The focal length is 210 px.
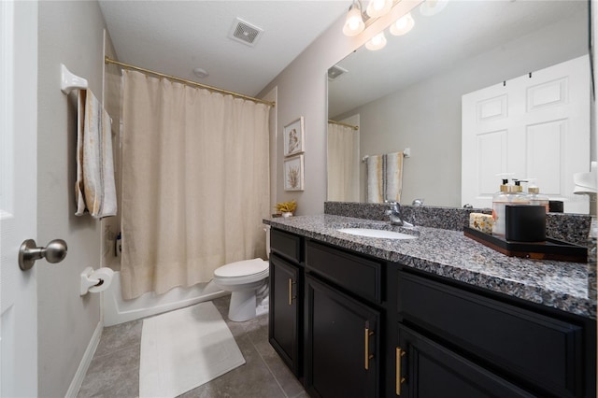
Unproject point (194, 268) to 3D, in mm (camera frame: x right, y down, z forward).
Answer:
(-969, 647, 1977)

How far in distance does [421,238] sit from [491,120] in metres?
0.58

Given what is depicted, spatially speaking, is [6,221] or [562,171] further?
[562,171]

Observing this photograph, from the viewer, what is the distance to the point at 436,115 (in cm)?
107

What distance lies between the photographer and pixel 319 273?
93cm

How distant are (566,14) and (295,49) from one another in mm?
1660

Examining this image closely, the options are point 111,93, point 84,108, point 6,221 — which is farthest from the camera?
point 111,93

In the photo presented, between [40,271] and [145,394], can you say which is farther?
[145,394]

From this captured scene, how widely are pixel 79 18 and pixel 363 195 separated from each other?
75.7 inches

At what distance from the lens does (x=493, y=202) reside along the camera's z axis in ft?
2.40

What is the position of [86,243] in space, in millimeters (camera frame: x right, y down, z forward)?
(-1299, 271, 1299)

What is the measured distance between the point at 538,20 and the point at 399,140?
0.63 m

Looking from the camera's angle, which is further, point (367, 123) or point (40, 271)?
point (367, 123)

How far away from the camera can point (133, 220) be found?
176 cm

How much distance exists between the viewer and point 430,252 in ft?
1.94

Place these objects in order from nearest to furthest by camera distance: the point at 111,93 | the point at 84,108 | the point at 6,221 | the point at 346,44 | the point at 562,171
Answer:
1. the point at 6,221
2. the point at 562,171
3. the point at 84,108
4. the point at 346,44
5. the point at 111,93

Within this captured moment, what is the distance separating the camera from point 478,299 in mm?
458

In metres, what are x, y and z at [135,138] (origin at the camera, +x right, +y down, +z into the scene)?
(-1.35, -0.50, 1.75)

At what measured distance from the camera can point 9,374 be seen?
15.3 inches

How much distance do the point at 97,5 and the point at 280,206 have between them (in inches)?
74.8

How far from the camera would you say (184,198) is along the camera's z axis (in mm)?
1955

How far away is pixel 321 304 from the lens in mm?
914

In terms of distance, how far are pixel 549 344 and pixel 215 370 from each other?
149 cm
